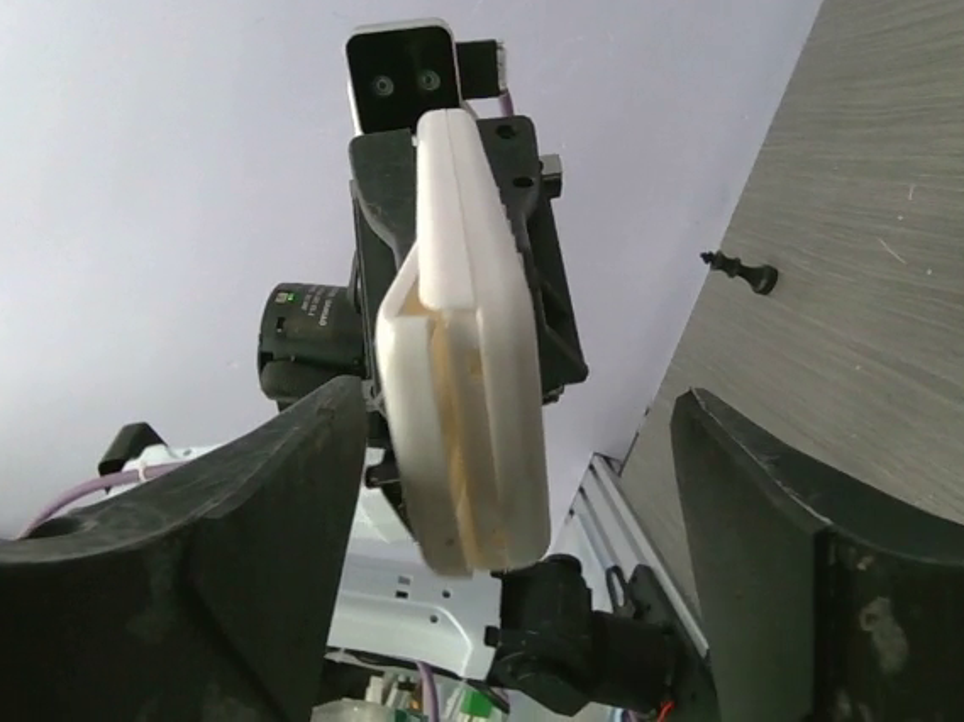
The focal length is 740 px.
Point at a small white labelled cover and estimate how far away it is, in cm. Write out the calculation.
Location: (456, 336)
Endpoints: (376, 348), (536, 335)
Apparent size = √((536 − 376)² + (348 − 335)²) = 161 px
Real size ≈ 2.4 cm
Depth = focal length × real size ÷ apparent size = 740 × 2.4 ÷ 161 = 11.0 cm
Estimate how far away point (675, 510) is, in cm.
63.0
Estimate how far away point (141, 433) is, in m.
0.47
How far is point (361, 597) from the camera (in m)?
0.48
